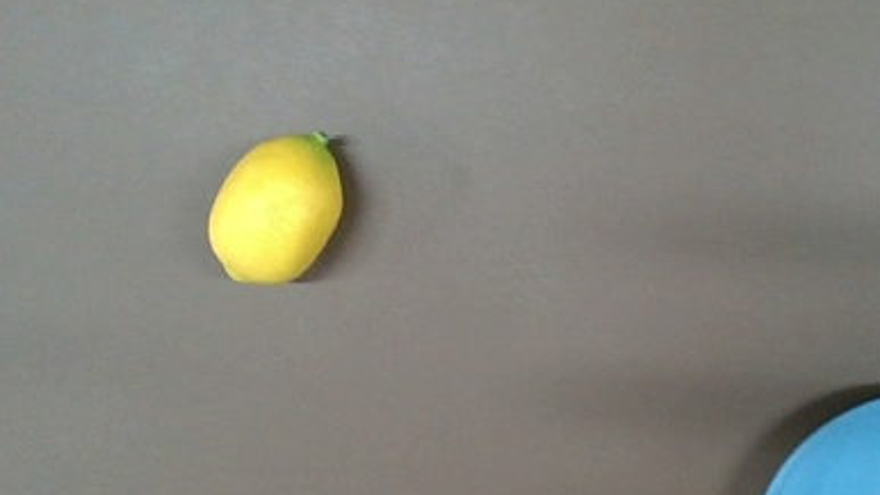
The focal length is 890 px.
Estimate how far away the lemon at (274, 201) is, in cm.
48.3
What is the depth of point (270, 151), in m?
0.484
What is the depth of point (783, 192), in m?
0.507
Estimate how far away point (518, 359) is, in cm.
53.6
